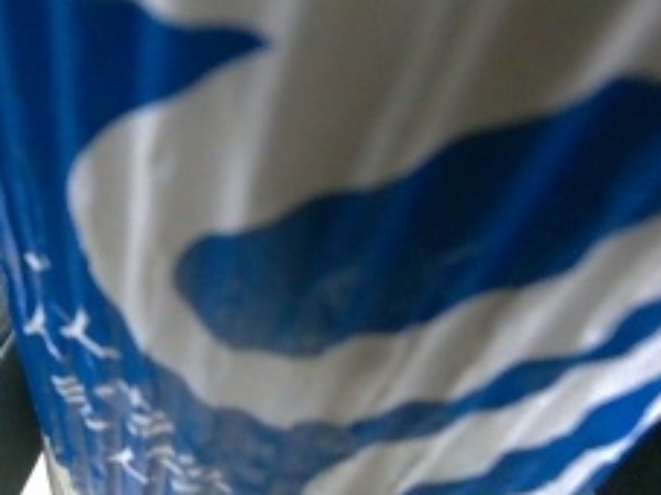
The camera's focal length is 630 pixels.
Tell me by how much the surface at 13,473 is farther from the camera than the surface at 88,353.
23mm

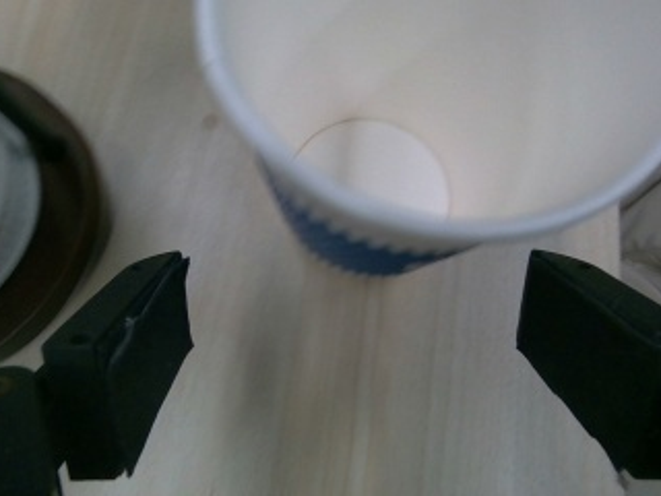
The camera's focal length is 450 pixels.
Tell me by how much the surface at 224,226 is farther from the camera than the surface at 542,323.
68mm

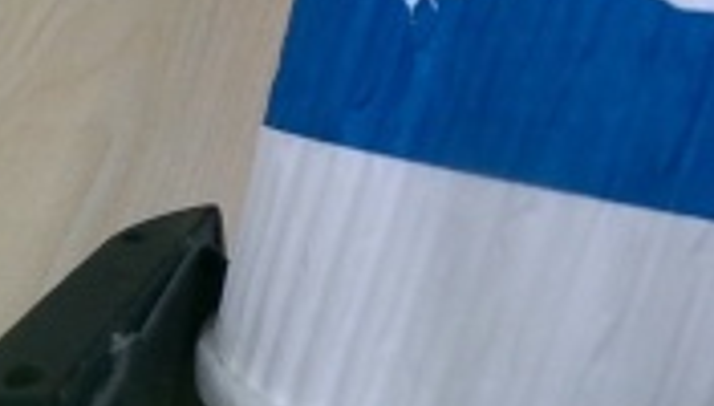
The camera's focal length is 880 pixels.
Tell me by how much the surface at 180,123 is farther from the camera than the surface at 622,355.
152mm

